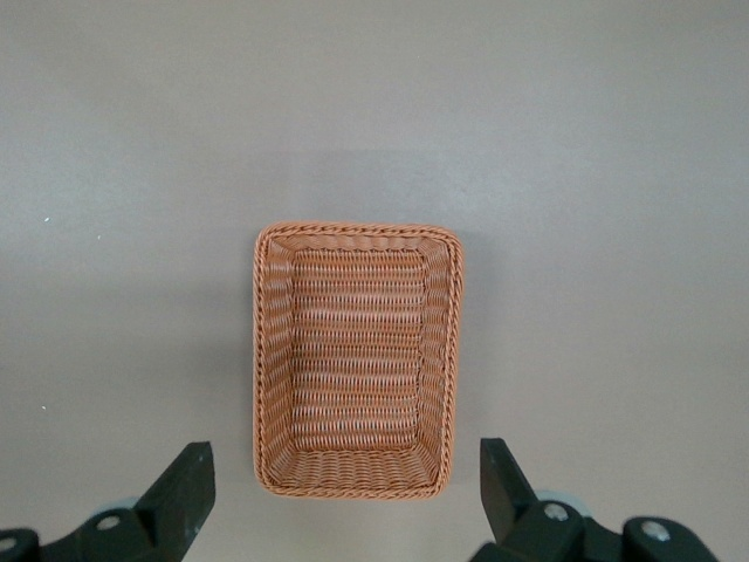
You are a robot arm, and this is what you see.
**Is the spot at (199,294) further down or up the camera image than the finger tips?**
The spot at (199,294) is further up in the camera image.

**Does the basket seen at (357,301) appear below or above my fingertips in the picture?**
The basket seen at (357,301) appears above the fingertips in the picture.

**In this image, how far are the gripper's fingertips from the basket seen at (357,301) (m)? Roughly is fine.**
I estimate 0.43 m.

